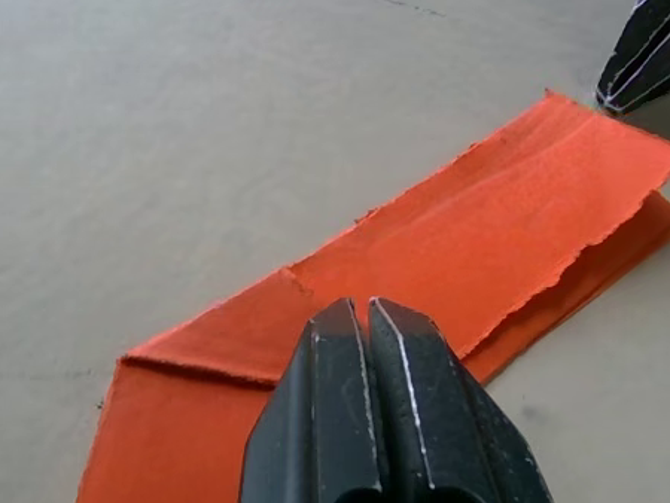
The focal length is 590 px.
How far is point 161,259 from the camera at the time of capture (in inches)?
4.54

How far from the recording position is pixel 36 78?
0.14 metres

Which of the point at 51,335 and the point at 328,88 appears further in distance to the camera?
the point at 328,88

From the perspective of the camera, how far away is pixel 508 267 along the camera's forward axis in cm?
11.5

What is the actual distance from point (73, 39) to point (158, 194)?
5.7 centimetres

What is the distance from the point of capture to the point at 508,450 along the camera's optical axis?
6.5 cm

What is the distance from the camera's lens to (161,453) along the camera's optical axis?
8.8cm

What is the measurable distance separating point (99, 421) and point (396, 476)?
57 mm

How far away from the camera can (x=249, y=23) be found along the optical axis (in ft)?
0.51

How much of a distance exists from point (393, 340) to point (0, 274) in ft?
0.26

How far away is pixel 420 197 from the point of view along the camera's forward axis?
0.12 metres

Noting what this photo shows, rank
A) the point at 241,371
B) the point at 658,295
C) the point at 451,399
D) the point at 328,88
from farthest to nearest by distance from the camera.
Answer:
the point at 328,88 → the point at 658,295 → the point at 241,371 → the point at 451,399

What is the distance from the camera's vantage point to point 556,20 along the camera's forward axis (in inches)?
6.51

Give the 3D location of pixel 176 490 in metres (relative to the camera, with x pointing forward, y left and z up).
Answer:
(0.085, 0.024, -0.036)

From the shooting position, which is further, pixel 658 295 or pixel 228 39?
pixel 228 39

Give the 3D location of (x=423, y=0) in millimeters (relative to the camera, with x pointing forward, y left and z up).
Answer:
(166, -24, 69)

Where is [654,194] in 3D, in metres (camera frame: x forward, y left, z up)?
(0.129, -0.069, 0.012)

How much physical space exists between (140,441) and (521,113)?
11.1 cm

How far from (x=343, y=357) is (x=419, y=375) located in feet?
0.03

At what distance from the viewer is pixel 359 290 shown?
11.1 centimetres

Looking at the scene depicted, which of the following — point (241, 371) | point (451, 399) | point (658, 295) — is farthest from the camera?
point (658, 295)

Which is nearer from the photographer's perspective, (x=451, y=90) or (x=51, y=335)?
(x=51, y=335)

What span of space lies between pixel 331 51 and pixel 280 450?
0.378ft
